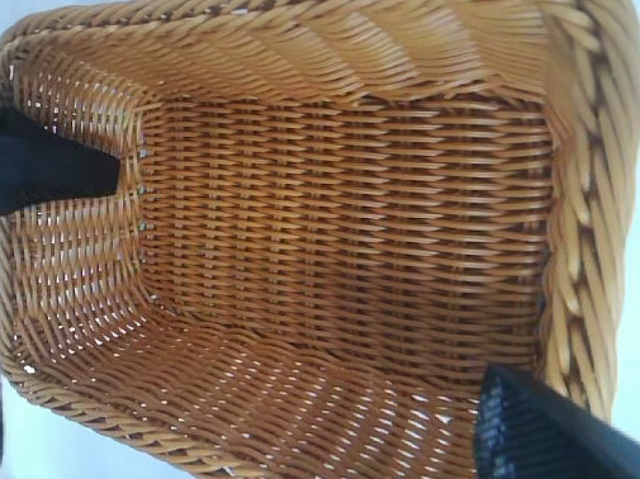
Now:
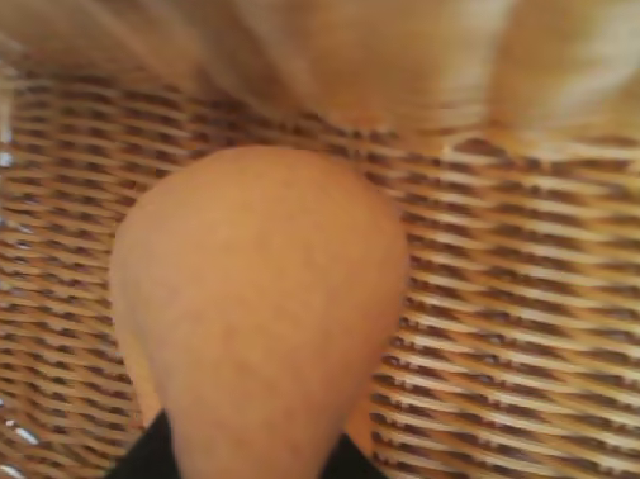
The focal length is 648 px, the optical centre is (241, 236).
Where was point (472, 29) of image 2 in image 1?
[302, 47]
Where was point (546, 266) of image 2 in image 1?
[415, 160]
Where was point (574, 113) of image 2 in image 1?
[391, 74]
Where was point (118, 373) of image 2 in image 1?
[212, 265]
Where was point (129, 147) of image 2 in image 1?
[203, 134]
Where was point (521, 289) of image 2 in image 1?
[404, 175]
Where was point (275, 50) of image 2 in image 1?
[243, 69]
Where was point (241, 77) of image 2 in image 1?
[242, 85]
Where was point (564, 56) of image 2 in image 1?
[347, 50]
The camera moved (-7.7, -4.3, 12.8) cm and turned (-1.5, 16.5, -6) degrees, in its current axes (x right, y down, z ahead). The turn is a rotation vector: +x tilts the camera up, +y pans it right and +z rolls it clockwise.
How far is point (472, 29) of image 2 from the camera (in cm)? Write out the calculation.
Match in image 1: (302, 47)
Lens distortion: small
Corrected for the turn = (302, 47) rotated by (1.5, -16.5, 6) degrees = (135, 24)
Parallax in x = 135 − 472 = -337 px
Pixels from centre = 135 − 241 = -106 px
Depth = (focal length × move right − pixels from centre × move ahead) ÷ parallax = (648 × (-7.7) − (-106) × 12.8) ÷ (-337) = (-4989.6 − (-1356.8)) ÷ (-337) = -3632.8 ÷ (-337) = 10.8 cm
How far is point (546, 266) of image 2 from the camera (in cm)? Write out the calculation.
Match in image 1: (415, 160)
Lens distortion: small
Corrected for the turn = (415, 160) rotated by (1.5, -16.5, 6) degrees = (232, 154)
Parallax in x = 232 − 546 = -314 px
Pixels from centre = 232 − 241 = -9 px
Depth = (focal length × move right − pixels from centre × move ahead) ÷ parallax = (648 × (-7.7) − (-9) × 12.8) ÷ (-314) = (-4989.6 − (-115.2)) ÷ (-314) = -4874.4 ÷ (-314) = 15.5 cm
